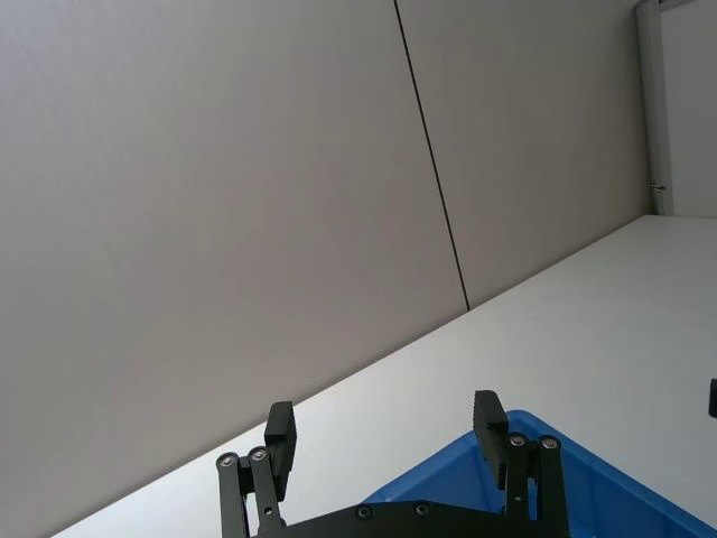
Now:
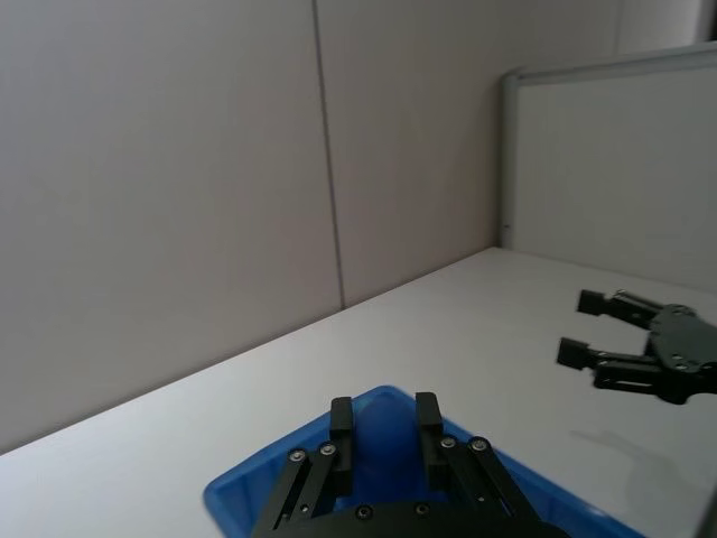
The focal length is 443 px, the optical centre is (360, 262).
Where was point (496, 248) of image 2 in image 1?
[651, 215]
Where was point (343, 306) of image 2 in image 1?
[468, 306]
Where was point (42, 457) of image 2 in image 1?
[189, 481]
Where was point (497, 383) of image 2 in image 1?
[667, 395]
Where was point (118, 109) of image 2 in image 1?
[209, 146]
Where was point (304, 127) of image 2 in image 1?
[396, 123]
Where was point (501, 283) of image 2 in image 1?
[661, 259]
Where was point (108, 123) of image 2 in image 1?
[202, 163]
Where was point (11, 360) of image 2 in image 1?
[154, 393]
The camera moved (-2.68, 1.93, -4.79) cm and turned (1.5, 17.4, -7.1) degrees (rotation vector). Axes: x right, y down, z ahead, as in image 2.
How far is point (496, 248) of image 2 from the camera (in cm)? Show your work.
In image 1: (651, 215)
Lens distortion: small
Without the rotation = (651, 215) rotated by (-1.5, -17.4, 7.1) degrees = (488, 256)
Parallax in x = 488 - 496 = -8 px, too small to triangulate
Estimated depth ≈ 97.5 cm
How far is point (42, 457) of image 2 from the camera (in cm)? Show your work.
In image 1: (189, 481)
Lens distortion: small
Without the rotation = (189, 481) rotated by (-1.5, -17.4, 7.1) degrees = (-32, 505)
Parallax in x = -32 - 42 = -74 px
Pixels from centre = -32 - 360 = -392 px
Depth = (focal length · move right - pixels from centre · move ahead) / parallax = (443 · (-2.68) - (-392) · (-4.79)) / (-74) = (-1187.24 - 1877.68) / (-74) = -3064.92 / (-74) = 41.4 cm
